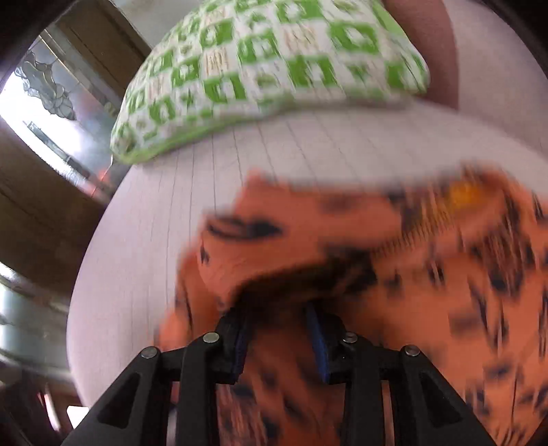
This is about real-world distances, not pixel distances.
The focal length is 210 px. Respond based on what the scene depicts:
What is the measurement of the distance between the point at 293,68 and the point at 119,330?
0.339 metres

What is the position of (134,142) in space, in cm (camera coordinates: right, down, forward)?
(-20.9, -14.4, 22.8)

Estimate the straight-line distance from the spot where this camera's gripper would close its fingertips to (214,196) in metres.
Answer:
0.140

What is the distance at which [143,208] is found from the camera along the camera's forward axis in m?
0.279

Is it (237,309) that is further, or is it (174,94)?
(174,94)

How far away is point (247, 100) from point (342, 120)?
0.105 metres

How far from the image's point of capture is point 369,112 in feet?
0.623

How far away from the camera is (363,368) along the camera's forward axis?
59mm

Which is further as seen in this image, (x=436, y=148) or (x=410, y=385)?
(x=436, y=148)

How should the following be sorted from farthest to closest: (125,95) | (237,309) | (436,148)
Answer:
1. (125,95)
2. (436,148)
3. (237,309)

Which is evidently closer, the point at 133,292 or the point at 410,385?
the point at 410,385

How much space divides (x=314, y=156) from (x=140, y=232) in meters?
0.247

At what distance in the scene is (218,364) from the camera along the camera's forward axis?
2.65 inches

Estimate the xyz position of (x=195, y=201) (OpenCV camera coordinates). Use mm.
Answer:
(-95, -46, 226)

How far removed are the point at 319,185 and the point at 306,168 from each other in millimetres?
27

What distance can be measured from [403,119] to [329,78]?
0.105m

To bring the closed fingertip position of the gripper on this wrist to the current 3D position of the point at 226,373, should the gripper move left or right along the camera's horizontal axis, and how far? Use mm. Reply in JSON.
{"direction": "left", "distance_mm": 20}

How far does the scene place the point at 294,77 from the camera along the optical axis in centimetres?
14.3

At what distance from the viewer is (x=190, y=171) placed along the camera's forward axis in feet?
0.854

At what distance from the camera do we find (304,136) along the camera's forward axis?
0.674 feet

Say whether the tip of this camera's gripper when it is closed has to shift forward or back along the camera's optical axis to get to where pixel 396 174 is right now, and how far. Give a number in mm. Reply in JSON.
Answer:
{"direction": "forward", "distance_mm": 23}

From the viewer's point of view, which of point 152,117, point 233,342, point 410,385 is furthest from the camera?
point 152,117

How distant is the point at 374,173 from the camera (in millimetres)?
159

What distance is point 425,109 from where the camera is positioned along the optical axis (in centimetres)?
17.3

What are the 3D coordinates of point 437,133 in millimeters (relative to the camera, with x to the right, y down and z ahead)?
(173, -117, 155)

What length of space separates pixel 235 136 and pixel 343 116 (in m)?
0.141

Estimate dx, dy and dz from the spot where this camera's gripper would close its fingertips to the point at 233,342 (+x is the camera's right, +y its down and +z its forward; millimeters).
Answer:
(-19, 4, -52)
